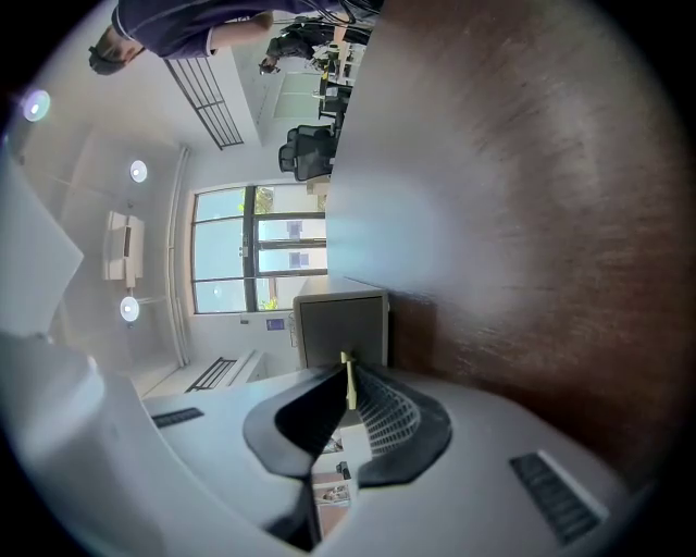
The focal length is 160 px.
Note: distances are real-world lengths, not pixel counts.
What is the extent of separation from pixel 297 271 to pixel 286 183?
2.565 m

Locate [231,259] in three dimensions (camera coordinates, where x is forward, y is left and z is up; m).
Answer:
(3.914, 3.286, 0.614)

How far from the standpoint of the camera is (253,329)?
380.7 cm

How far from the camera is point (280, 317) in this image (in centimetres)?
394.5

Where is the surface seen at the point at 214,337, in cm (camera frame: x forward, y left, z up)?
(357.3, 367.9, -151.9)

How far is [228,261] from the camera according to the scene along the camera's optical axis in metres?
3.903

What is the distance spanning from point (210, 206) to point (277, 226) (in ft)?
7.513

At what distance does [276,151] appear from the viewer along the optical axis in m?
3.785

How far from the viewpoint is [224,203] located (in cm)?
381.0

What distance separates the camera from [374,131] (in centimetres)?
16.7

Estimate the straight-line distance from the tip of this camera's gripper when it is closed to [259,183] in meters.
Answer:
5.370

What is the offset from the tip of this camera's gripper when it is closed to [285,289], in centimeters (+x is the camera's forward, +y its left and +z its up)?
(415.7, 175.7, -16.9)

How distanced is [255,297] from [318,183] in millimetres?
3290

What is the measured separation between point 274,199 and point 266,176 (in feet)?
2.239

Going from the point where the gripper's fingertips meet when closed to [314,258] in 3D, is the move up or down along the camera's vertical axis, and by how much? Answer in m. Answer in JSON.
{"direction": "up", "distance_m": 0.697}

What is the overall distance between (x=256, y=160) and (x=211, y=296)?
406.6 cm

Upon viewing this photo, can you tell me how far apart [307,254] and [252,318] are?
7.312 ft

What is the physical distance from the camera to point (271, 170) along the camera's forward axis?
3.815 m

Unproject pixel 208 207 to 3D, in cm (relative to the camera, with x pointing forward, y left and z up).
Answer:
(370.4, 420.9, 220.6)

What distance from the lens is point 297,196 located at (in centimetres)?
427.0

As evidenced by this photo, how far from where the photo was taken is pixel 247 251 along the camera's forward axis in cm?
397.8
